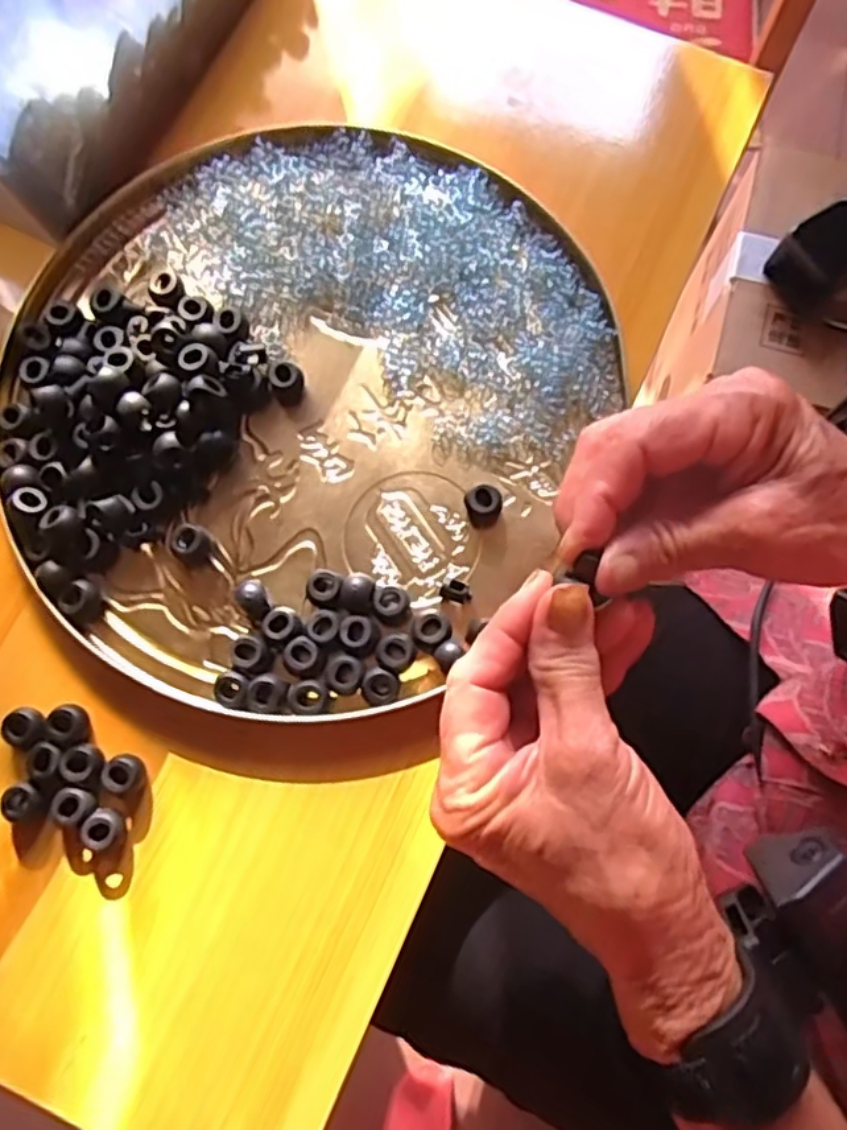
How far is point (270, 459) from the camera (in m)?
0.349
